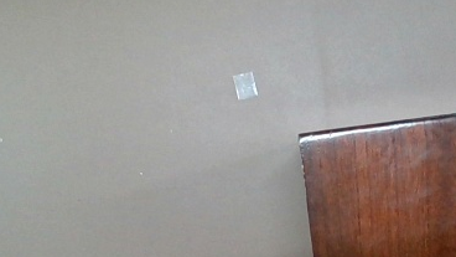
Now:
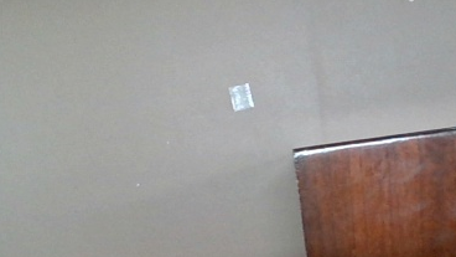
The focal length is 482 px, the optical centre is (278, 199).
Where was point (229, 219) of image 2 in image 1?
[233, 208]
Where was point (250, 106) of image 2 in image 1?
[255, 94]
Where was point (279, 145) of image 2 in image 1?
[284, 134]
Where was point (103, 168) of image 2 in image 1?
[107, 156]
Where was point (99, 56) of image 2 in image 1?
[103, 44]
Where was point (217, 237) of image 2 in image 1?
[221, 226]
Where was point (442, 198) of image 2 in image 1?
[449, 184]
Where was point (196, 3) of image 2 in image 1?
out of view
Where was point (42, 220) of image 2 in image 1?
[46, 208]
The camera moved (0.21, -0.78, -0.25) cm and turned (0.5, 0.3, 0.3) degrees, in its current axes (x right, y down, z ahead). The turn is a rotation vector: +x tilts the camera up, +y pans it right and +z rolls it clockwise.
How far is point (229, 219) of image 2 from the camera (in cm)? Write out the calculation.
In image 1: (233, 208)
Lens distortion: small
With the camera's turn undone = (233, 208) rotated by (-0.5, -0.3, -0.3) degrees = (231, 212)
Shift in y = 212 − 219 = -7 px, too small to triangulate
Depth by eye ≈ 58.7 cm
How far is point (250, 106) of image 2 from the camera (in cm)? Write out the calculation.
In image 1: (255, 94)
Lens distortion: small
With the camera's turn undone = (255, 94) rotated by (-0.5, -0.3, -0.3) degrees = (252, 98)
Shift in y = 98 − 106 = -8 px, too small to triangulate
Depth by eye ≈ 57.6 cm
